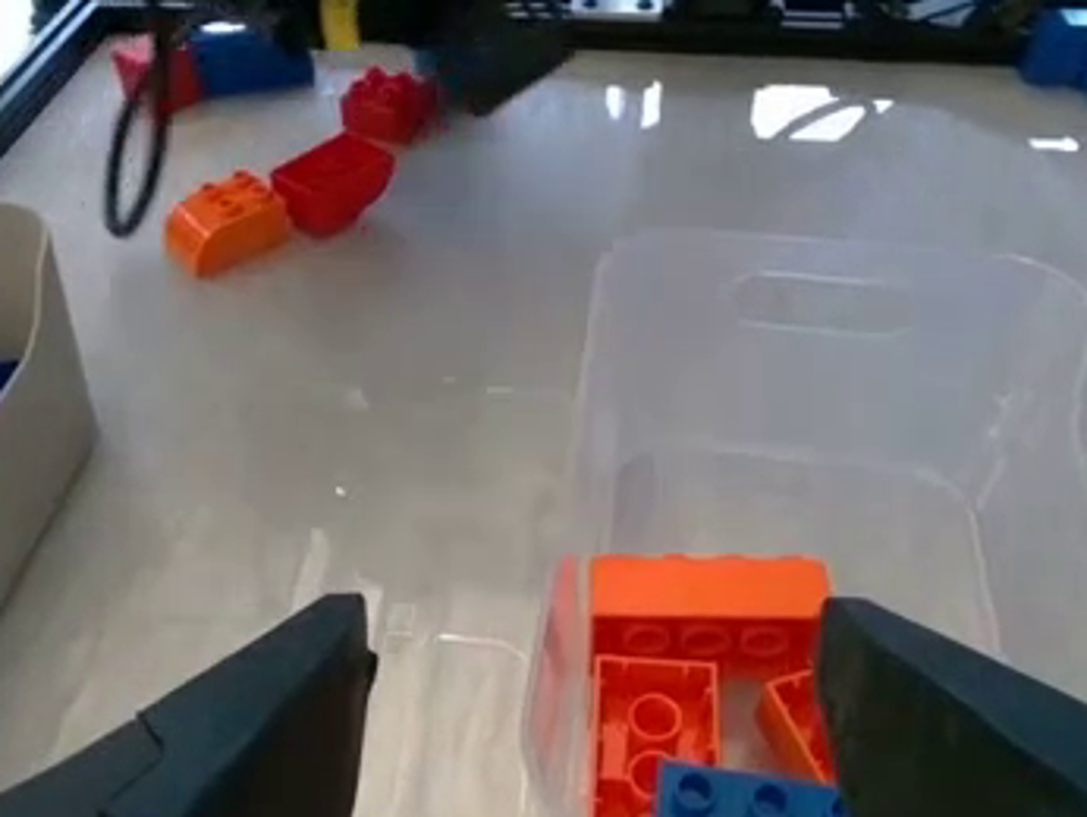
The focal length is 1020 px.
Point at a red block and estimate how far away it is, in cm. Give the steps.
Position in the image: (331, 180)
Opposite edges: (289, 209), (388, 154)
Size in the image = sqrt((388 - 289)^2 + (209 - 154)^2) = 113 px
True size ≈ 5.2 cm
Depth = focal length * true size / size in the image = 1020 * 5.2 / 113 = 46.9 cm
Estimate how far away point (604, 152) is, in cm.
49.6
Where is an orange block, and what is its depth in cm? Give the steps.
Position in the image: (227, 224)
Opposite edges: (168, 247), (281, 199)
Size in the image = sqrt((281 - 168)^2 + (247 - 199)^2) = 123 px
True size ≈ 5.3 cm
Depth = focal length * true size / size in the image = 1020 * 5.3 / 123 = 44.0 cm
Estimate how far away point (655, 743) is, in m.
0.252
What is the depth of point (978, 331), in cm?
30.8
